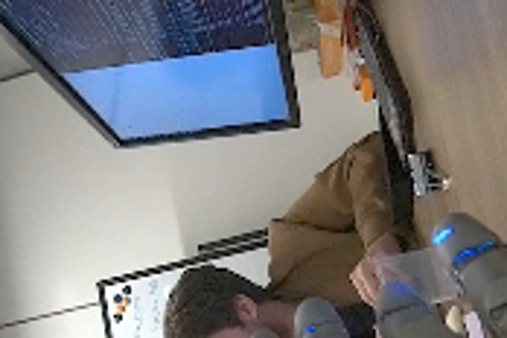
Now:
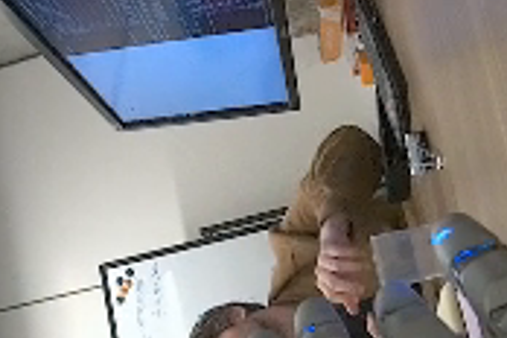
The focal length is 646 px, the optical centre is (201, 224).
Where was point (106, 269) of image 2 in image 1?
[103, 286]
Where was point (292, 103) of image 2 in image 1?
[292, 120]
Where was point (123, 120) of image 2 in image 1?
[121, 138]
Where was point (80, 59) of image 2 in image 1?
[76, 77]
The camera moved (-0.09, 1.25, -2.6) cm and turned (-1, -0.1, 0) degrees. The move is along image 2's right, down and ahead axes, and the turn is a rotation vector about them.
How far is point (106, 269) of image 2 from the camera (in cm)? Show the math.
Match in image 1: (103, 286)
Lens distortion: small
Corrected for the turn = (103, 286) rotated by (1, 0.1, 0) degrees = (104, 275)
Disparity in y = 275 − 269 = 6 px, too small to triangulate
Depth by eye ≈ 220.0 cm
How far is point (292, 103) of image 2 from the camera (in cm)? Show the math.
Match in image 1: (292, 120)
Lens distortion: small, but non-square pixels can throw off triangulation
Depth by eye ≈ 122.9 cm
